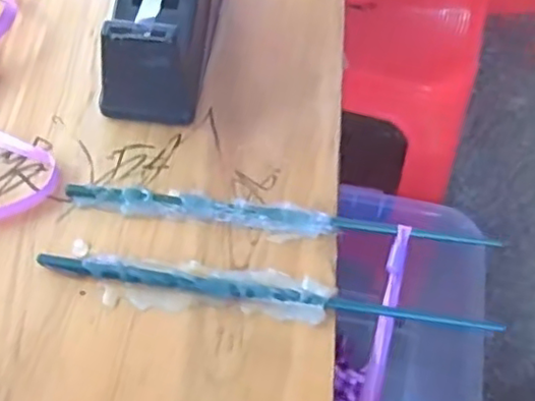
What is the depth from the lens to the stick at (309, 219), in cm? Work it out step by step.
Edge pixels: (65, 191), (501, 246)
True size across the view ~ 24.6 cm
Apparent size = sqrt((501 - 65)**2 + (246 - 191)**2) = 439 px
Focal length ~ 640 px
Depth = focal length * true size / apparent size = 640 * 24.6 / 439 = 35.9 cm
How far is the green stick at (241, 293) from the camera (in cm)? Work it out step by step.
Edge pixels: (37, 257), (500, 331)
True size across the view ~ 24.4 cm
Apparent size = sqrt((500 - 37)**2 + (331 - 257)**2) = 469 px
Depth = focal length * true size / apparent size = 640 * 24.4 / 469 = 33.3 cm
